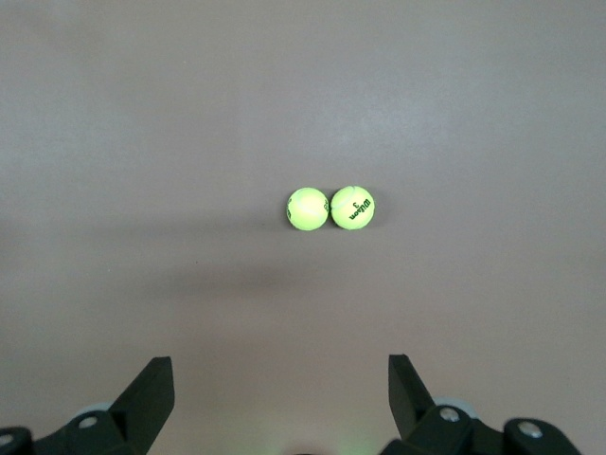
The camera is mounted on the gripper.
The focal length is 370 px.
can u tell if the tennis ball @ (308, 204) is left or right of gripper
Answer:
right
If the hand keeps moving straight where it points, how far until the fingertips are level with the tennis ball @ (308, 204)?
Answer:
~403 mm
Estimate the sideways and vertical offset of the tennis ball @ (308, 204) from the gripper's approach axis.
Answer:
right: 19 mm, then up: 51 mm
